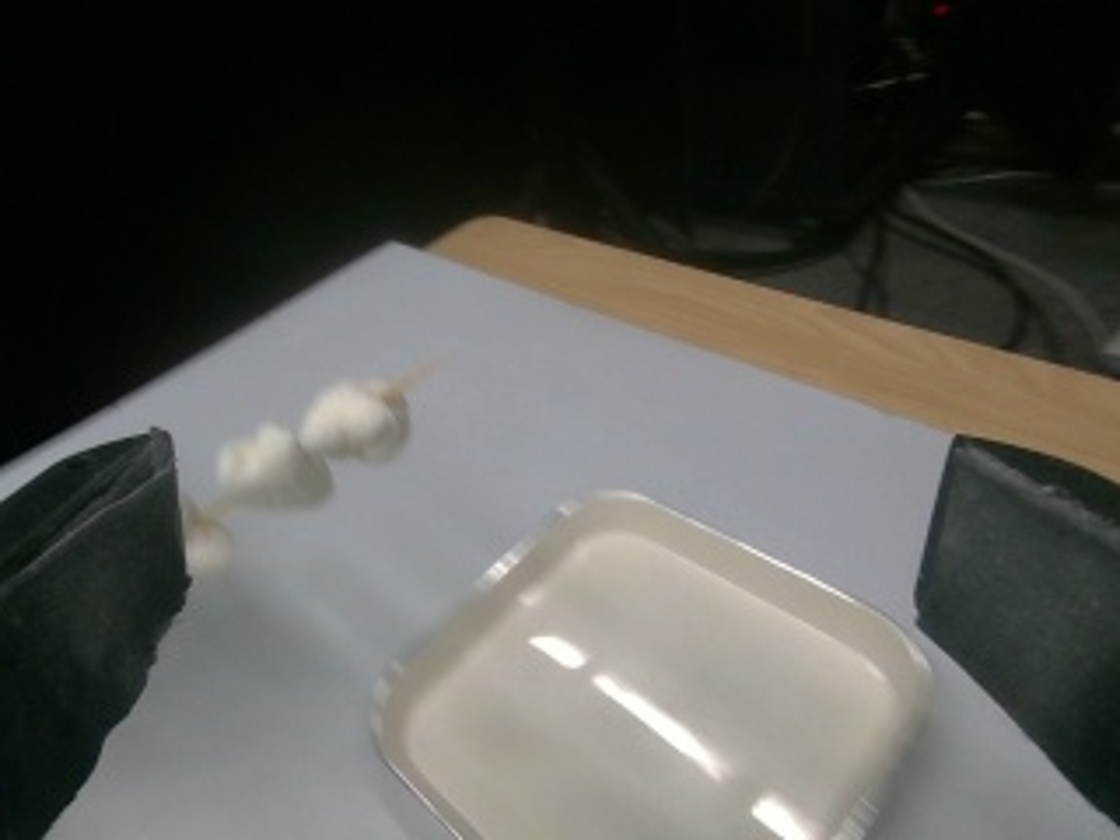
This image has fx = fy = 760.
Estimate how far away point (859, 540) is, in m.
0.31
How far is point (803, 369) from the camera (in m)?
0.42
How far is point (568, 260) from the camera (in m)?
0.58
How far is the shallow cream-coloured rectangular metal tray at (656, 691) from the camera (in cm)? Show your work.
Physical size: about 18.2 cm
Edges: (393, 666), (925, 666)
Apparent size = 925 - 393 = 532 px
Distance = focal length * physical size / apparent size = 760 * 18.2 / 532 = 26.0 cm
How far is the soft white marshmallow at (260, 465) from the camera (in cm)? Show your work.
Physical size: about 2.5 cm
Edges: (218, 465), (323, 465)
Apparent size = 323 - 218 = 105 px
Distance = focal length * physical size / apparent size = 760 * 2.5 / 105 = 18.1 cm
